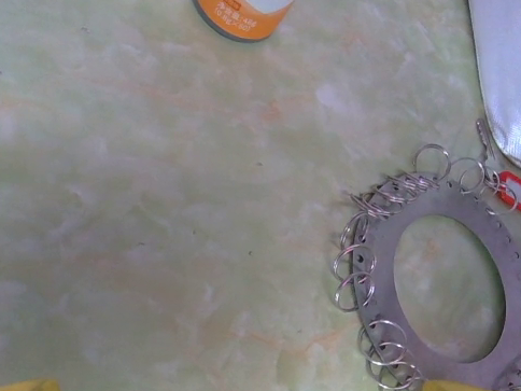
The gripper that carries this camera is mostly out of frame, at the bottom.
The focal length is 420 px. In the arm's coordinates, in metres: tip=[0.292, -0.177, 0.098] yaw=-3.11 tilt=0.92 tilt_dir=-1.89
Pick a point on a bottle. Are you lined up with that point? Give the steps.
Bottle: at (245, 12)
Where the gripper would land if lowered straight down: (152, 379)
Offset right in the picture ≈ 0.026 m
Offset up in the picture ≈ 0.173 m
Picture right, in the arm's axes = (cos(yaw), sin(yaw)) = (cos(-3.11), sin(-3.11)) = (-1.000, -0.032)
Picture up, in the arm's axes = (-sin(yaw), cos(yaw)) = (0.032, -1.000)
Move = offset right × picture right + offset up × picture up = 0.026 × (-1.000, -0.032) + 0.173 × (0.032, -1.000) = (-0.020, -0.174) m
New position = tip + move = (0.292, -0.177) + (-0.020, -0.174) = (0.272, -0.351) m
Distance to move = √((-0.020)² + (-0.174)²) = 0.175 m
Lined up (within 0.02 m)? 0.175 ≥ 0.02, so no
